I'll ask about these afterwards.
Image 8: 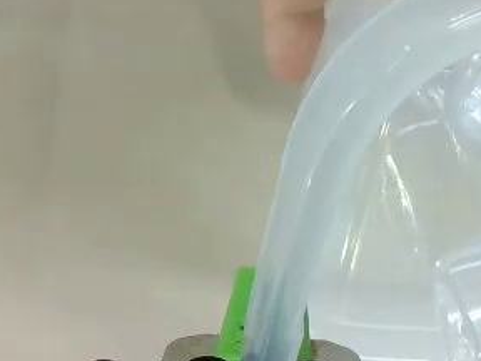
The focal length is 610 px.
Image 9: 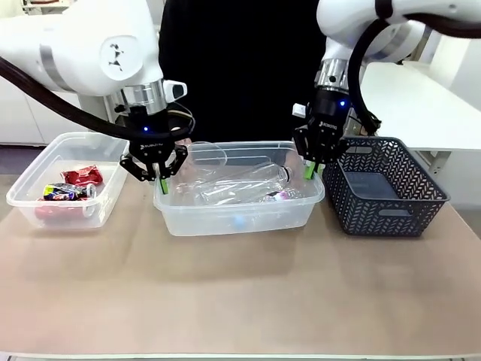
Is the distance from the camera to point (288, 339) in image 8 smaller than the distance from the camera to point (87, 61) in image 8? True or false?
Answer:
true
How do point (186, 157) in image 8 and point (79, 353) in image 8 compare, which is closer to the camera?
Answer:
point (186, 157) in image 8
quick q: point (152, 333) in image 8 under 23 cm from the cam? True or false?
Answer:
false
